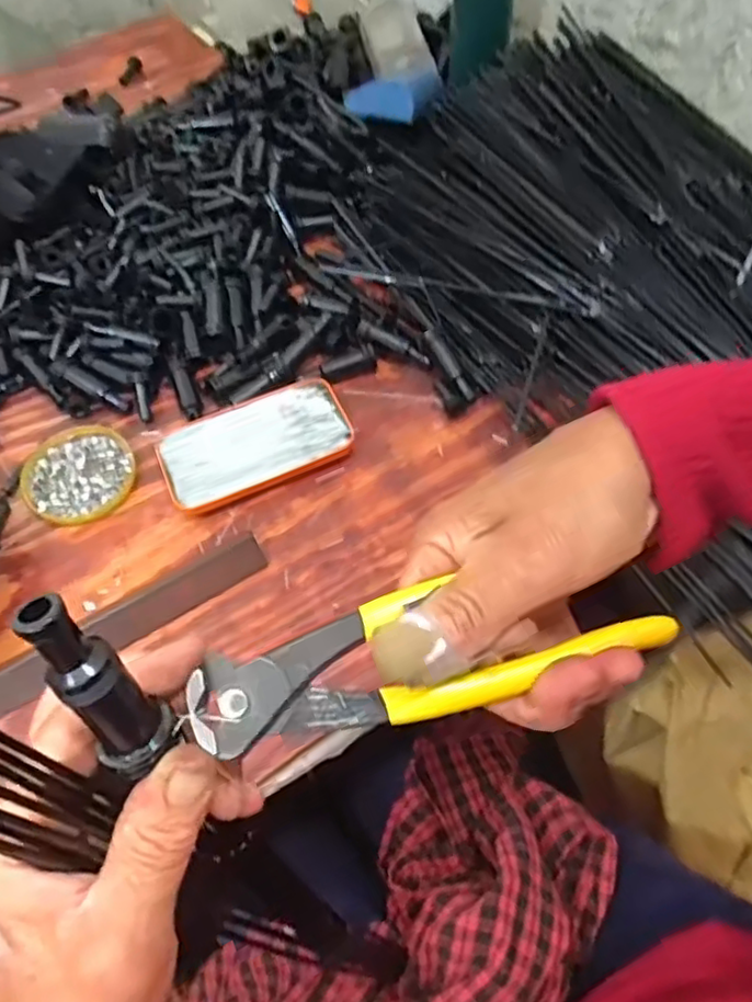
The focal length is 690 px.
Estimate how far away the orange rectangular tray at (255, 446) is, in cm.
53.7
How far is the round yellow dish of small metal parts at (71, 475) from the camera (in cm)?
53.7
